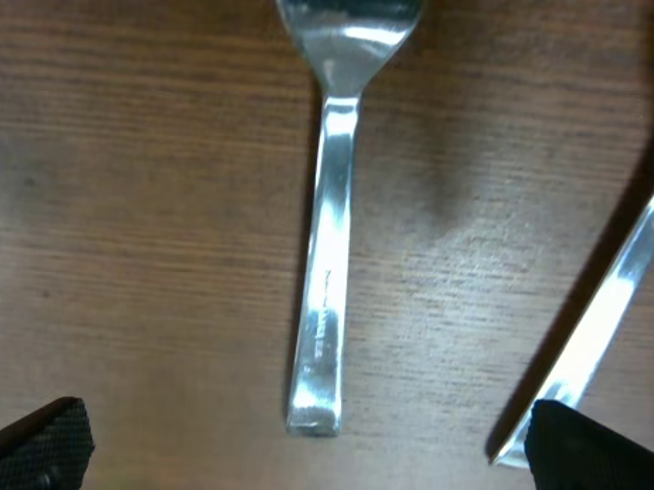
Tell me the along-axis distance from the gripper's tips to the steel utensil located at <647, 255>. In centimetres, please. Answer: about 3.3 cm
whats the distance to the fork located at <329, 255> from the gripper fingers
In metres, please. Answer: about 0.043 m
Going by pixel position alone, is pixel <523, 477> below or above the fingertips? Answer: below
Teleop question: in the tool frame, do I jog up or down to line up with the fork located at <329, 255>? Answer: up
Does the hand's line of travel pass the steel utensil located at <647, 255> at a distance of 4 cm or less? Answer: no
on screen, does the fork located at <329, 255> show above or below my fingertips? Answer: above
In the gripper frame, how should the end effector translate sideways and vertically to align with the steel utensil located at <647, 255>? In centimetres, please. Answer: right 8.7 cm, up 2.3 cm
